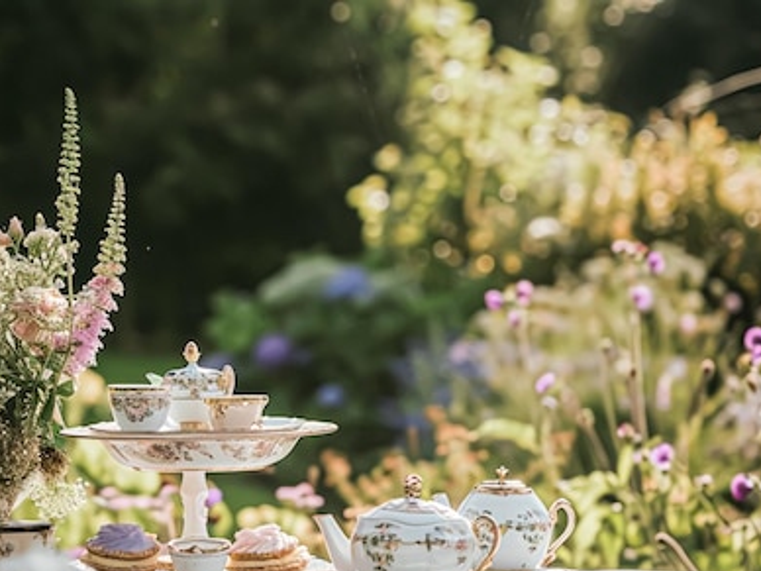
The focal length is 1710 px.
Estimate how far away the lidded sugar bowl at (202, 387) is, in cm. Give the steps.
Opposite edges: (228, 364), (183, 429)
Physical size ≈ 10.9 cm
Size in pixels = √((228 − 183)² + (429 − 364)²) = 79 px
Depth = focal length × physical size ÷ size in pixels = 1710 × 10.9 ÷ 79 = 235.9 cm
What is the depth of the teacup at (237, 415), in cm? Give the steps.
Opposite edges: (206, 405), (269, 398)
Physical size ≈ 8.5 cm
Size in pixels = √((269 − 206)² + (405 − 398)²) = 63 px
Depth = focal length × physical size ÷ size in pixels = 1710 × 8.5 ÷ 63 = 230.7 cm
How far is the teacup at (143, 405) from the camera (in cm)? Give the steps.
Opposite edges: (109, 402), (170, 402)
Physical size ≈ 8.3 cm
Size in pixels = 170 − 109 = 61 px
Depth = focal length × physical size ÷ size in pixels = 1710 × 8.3 ÷ 61 = 232.7 cm
